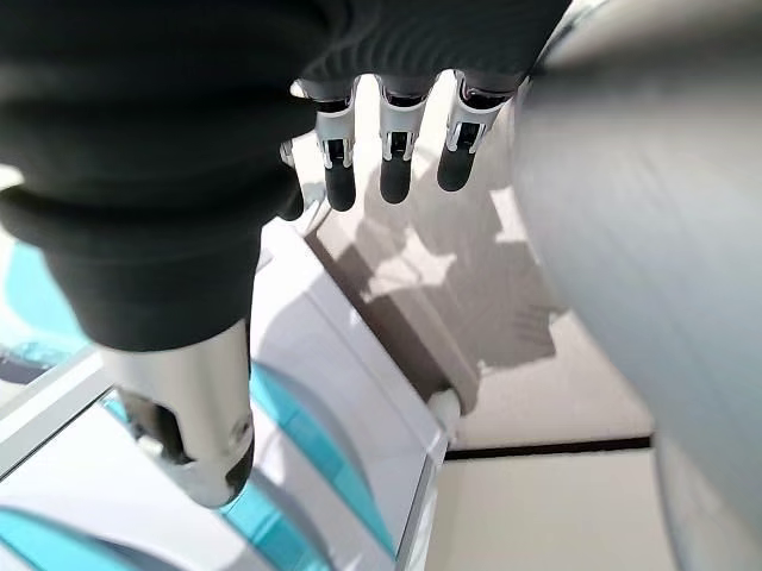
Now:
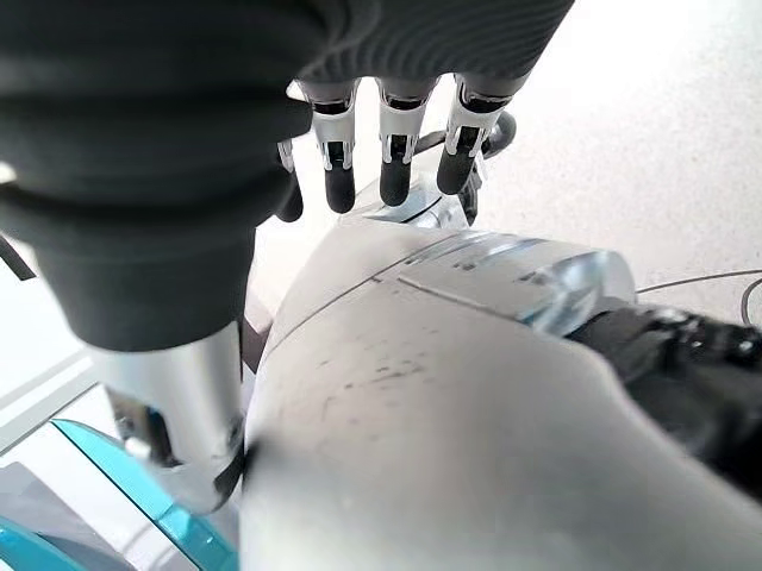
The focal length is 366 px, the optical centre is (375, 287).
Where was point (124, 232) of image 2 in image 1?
on the gripper
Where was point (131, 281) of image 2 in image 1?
on the gripper
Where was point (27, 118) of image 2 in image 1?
on the gripper
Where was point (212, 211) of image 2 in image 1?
on the gripper
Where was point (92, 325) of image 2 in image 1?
on the gripper
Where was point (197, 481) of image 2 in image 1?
on the gripper
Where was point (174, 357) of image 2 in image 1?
on the gripper
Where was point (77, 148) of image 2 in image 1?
on the gripper
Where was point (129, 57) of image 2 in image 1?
on the gripper
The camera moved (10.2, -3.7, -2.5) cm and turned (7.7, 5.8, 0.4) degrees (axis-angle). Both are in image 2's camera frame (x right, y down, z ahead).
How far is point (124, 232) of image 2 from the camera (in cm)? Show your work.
In image 1: it moves with the camera, so can't triangulate
Estimated depth ~ 4.3 cm
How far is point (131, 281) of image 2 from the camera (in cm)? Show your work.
In image 1: it moves with the camera, so can't triangulate
Estimated depth ~ 4.8 cm
